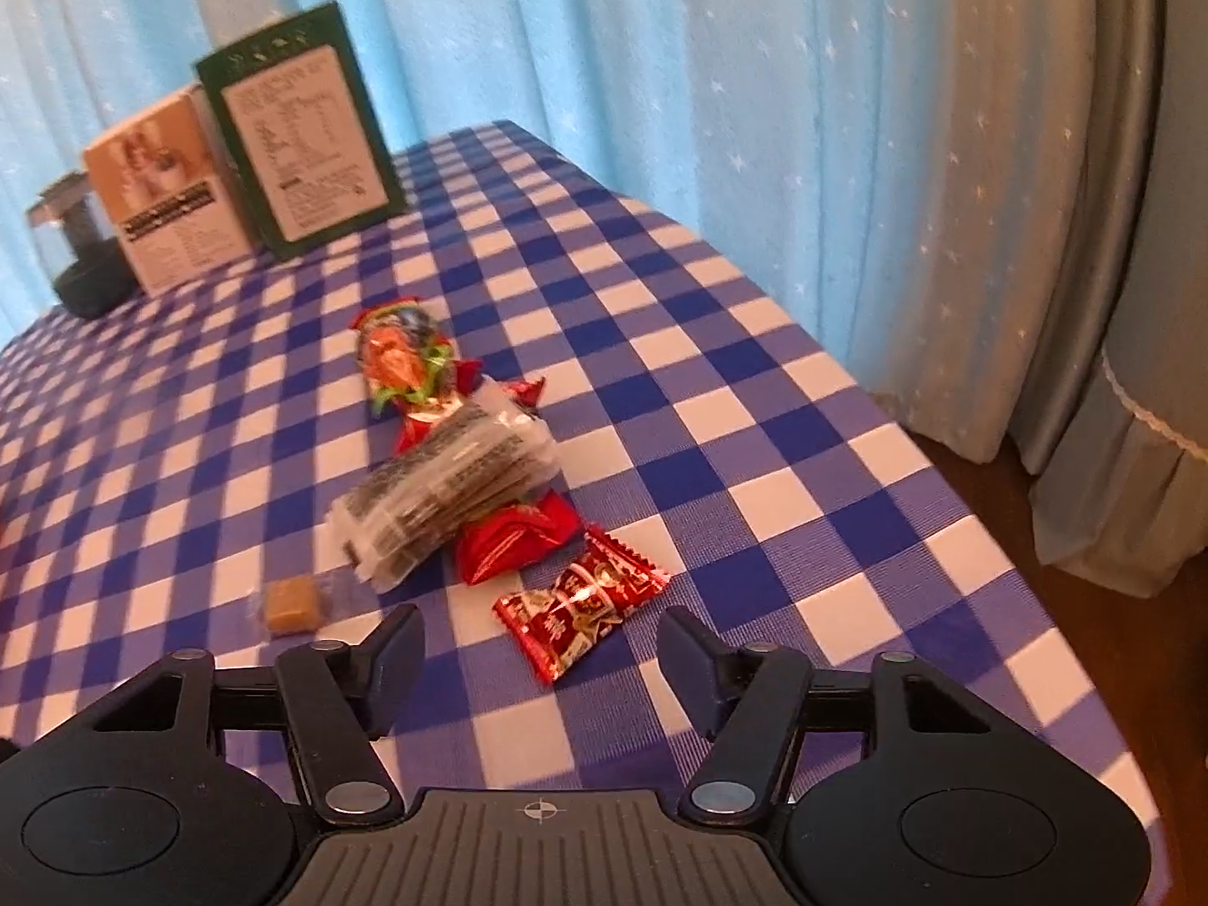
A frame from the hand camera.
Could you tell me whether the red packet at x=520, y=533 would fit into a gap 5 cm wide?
Yes

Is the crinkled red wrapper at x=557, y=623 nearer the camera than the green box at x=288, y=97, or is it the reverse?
The nearer one is the crinkled red wrapper.

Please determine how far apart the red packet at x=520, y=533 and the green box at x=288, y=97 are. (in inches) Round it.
The distance is about 17 in.

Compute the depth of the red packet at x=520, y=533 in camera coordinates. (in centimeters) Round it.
About 22 cm from the camera.

